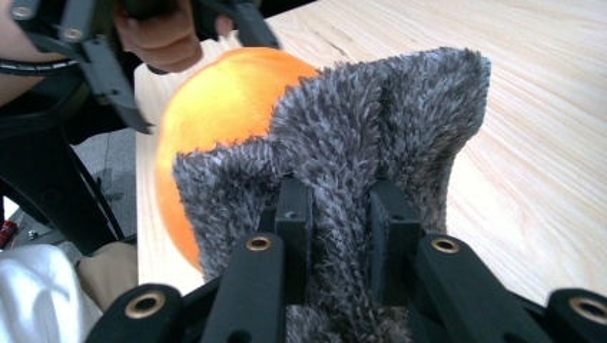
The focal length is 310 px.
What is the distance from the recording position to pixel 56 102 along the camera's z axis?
13.09 inches

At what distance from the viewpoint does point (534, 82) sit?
0.935 ft

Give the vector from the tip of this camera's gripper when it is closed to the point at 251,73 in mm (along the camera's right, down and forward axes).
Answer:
(-31, -50, 19)

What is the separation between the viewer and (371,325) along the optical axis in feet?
0.285

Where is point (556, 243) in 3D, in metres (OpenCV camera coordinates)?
(0.151, 0.043, 0.184)

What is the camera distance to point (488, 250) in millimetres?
188

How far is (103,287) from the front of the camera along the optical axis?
0.309 m

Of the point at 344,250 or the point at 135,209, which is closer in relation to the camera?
the point at 344,250

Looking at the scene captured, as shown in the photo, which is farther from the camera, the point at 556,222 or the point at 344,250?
the point at 556,222

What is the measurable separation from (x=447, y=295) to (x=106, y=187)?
1.560m

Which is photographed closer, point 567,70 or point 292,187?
point 292,187

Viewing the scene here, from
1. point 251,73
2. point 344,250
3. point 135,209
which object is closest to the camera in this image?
point 344,250

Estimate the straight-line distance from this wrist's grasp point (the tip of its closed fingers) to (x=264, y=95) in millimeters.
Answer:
47

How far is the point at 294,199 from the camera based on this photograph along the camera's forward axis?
0.081 meters

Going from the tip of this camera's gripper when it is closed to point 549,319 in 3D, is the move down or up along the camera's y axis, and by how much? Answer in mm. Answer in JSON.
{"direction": "down", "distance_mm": 18}

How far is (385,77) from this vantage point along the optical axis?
8.6 cm

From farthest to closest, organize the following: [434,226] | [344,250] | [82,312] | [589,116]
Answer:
[82,312]
[589,116]
[434,226]
[344,250]

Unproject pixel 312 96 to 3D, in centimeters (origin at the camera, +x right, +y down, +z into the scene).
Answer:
(0.3, -2.1, 8.4)

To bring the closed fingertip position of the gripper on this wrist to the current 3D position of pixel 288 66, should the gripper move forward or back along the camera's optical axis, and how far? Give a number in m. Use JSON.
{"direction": "forward", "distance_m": 0.030}

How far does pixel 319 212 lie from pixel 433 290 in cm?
3.5

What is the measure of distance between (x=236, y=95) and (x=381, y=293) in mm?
89

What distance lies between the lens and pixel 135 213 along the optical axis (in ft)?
3.966

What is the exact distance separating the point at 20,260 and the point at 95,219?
0.161 meters

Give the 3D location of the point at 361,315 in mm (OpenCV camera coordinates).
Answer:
(16, 39, 85)

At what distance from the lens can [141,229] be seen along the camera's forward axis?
25.2cm

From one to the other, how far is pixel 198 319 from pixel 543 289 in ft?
0.615

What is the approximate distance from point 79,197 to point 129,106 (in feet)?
1.348
